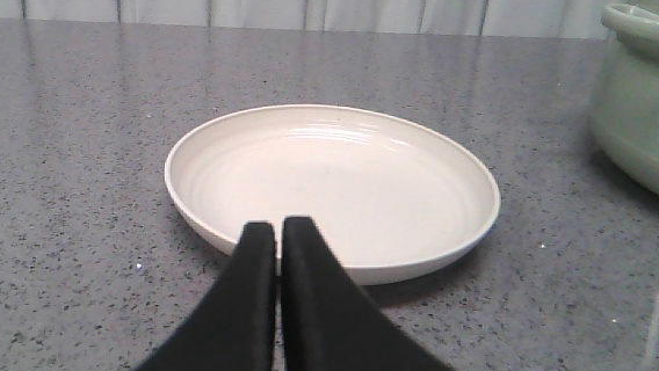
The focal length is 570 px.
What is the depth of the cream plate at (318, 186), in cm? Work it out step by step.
Actual span ≈ 19.3 cm
Edges: (170, 153), (490, 226)
Apparent span = √((490 − 170)² + (226 − 153)²) = 328 px
Distance from the camera = focal length × actual span ÷ apparent span = 570 × 19.3 ÷ 328 = 33.5 cm
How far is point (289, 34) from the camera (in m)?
0.760
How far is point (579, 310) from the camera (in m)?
0.289
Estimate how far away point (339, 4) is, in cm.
77.8
